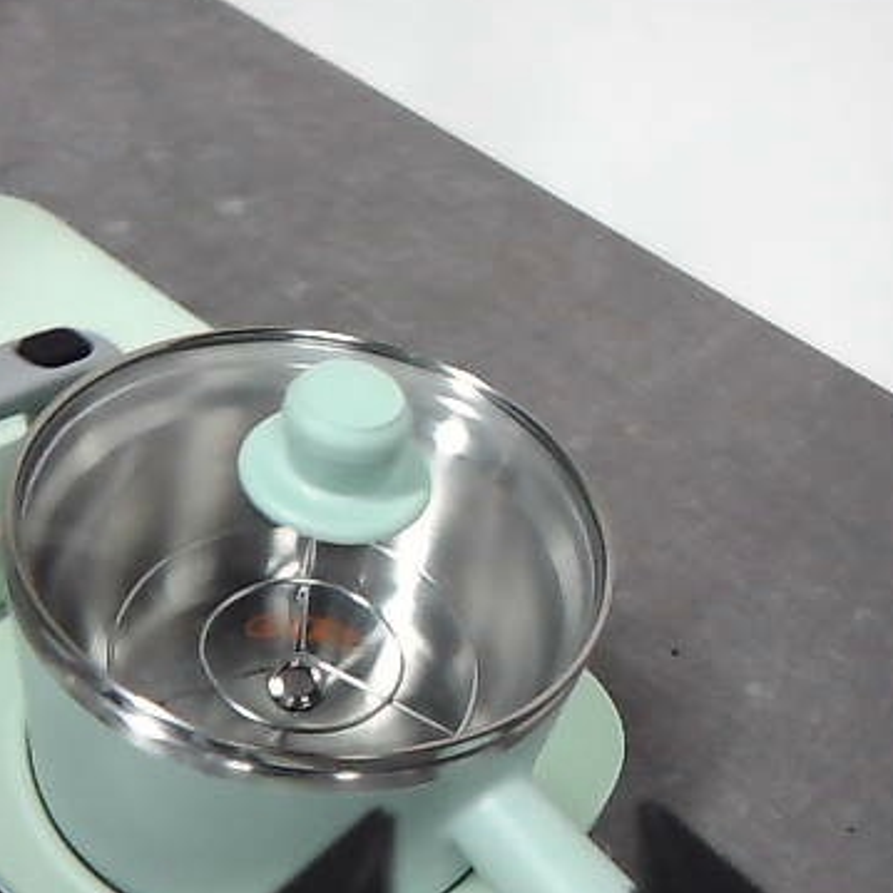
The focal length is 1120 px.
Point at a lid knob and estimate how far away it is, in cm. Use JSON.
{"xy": [334, 468], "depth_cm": 27.1}
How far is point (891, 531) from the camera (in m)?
0.603
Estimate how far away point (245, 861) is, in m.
0.277
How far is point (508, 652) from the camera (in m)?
0.334
